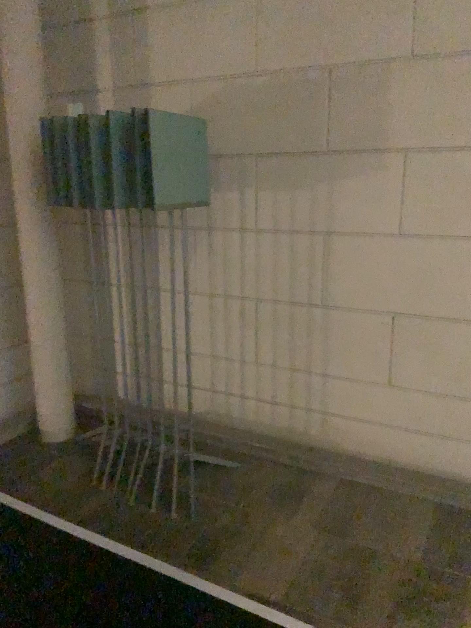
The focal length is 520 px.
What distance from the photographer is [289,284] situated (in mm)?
2912

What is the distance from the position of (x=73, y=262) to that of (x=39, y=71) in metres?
1.18

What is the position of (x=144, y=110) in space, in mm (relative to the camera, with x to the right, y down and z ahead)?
(-399, -875, 2322)

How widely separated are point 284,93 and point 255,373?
157cm

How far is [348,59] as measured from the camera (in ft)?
8.22

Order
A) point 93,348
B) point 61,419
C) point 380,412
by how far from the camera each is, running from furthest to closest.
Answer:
point 93,348 > point 61,419 > point 380,412

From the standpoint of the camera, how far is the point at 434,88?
7.75ft

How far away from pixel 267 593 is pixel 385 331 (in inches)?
54.4

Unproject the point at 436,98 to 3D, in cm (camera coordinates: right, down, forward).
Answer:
(92, -95, 237)

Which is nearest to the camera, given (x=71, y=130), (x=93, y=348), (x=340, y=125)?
(x=71, y=130)

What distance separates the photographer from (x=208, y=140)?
293 cm

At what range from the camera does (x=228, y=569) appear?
2080mm

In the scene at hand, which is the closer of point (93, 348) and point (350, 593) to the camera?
point (350, 593)

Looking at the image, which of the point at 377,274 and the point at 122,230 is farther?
the point at 122,230

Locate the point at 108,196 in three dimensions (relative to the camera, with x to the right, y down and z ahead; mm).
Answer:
(-566, -495, 2332)

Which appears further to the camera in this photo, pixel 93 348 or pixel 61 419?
pixel 93 348

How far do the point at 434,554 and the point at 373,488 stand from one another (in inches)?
19.2

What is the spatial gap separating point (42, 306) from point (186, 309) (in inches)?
33.1

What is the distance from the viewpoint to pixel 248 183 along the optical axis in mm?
2895

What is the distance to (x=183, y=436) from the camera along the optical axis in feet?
10.4

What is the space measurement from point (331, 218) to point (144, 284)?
4.18 ft

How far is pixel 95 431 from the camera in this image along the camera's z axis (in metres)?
3.12

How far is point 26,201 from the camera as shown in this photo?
9.50 ft
